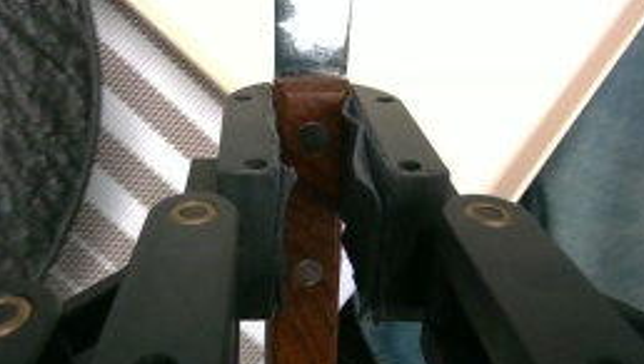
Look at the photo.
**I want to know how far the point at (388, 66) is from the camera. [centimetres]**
21.7 centimetres

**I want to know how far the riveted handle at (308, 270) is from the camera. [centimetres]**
10.9 centimetres

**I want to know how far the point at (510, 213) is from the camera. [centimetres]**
8.1 centimetres

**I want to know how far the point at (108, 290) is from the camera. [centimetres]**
7.3 centimetres

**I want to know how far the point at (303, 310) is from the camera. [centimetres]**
11.0 centimetres

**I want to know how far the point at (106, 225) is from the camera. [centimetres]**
18.3 centimetres

